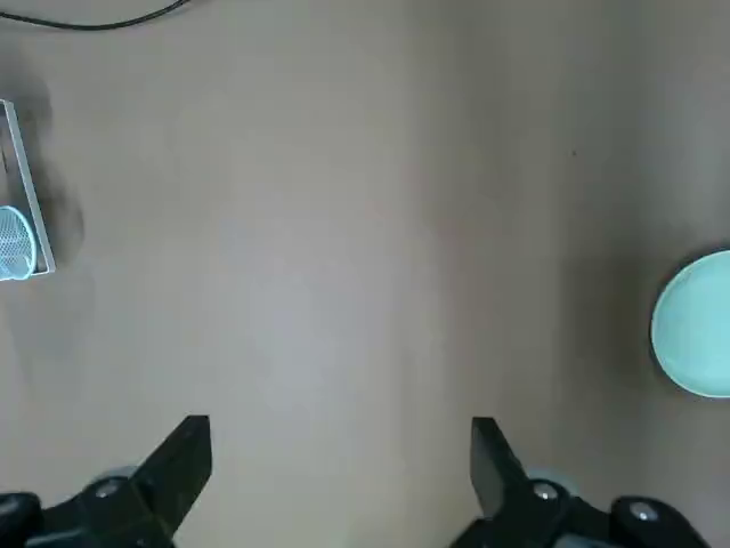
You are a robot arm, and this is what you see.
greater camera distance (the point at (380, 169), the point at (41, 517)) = point at (380, 169)
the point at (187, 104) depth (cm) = 57
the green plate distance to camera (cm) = 60
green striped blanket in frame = No.
